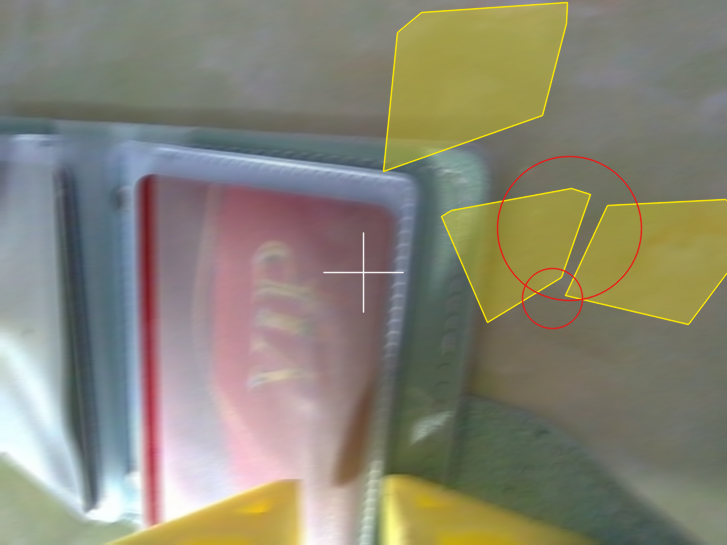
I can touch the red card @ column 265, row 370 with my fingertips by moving 14 mm left, 21 mm up and 12 mm forward.
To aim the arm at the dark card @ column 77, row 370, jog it 63 mm left and 9 mm up.
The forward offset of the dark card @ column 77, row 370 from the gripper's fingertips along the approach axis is 32 mm.
